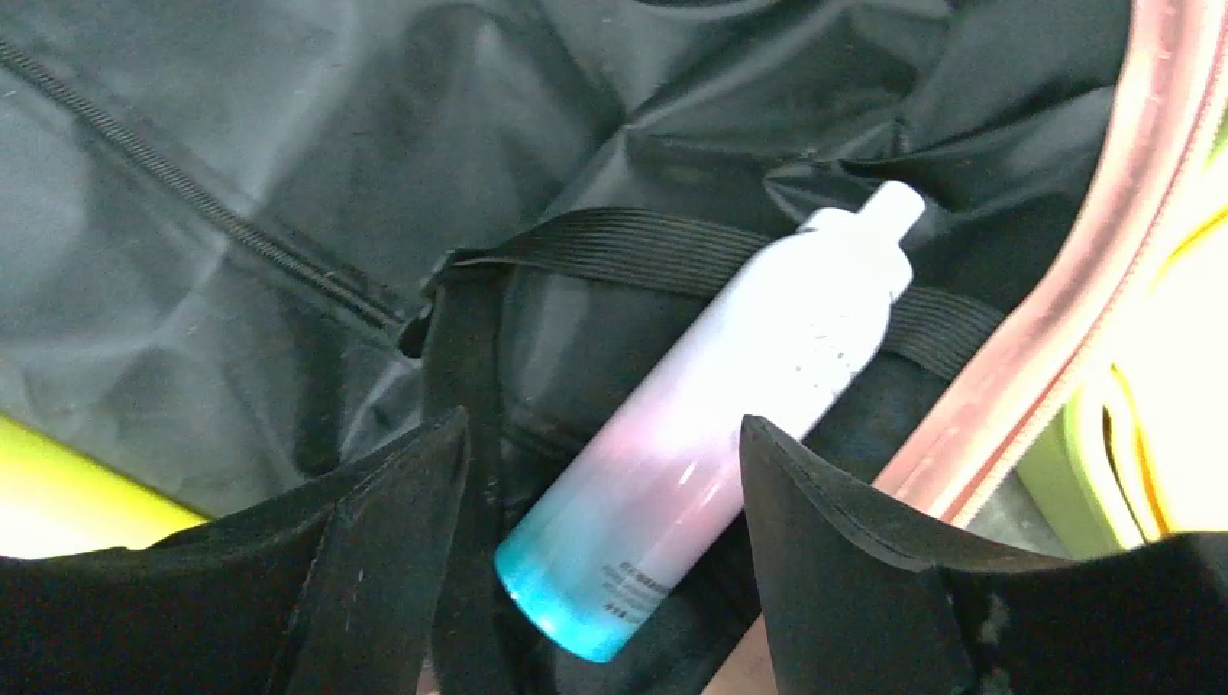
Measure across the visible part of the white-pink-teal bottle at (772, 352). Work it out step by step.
Real size ≈ 15.5 cm
Endpoints: (535, 625), (913, 191)
Size in the image = √((913 − 535)² + (625 − 191)²) = 576 px
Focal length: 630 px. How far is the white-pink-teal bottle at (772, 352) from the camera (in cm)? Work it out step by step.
Distance = focal length × real size / size in the image = 630 × 15.5 / 576 = 17.0 cm
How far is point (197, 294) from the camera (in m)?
0.155
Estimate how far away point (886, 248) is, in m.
0.169
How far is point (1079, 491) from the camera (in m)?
0.236
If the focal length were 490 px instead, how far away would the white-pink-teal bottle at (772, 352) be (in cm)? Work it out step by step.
Distance = focal length × real size / size in the image = 490 × 15.5 / 576 = 13.2 cm
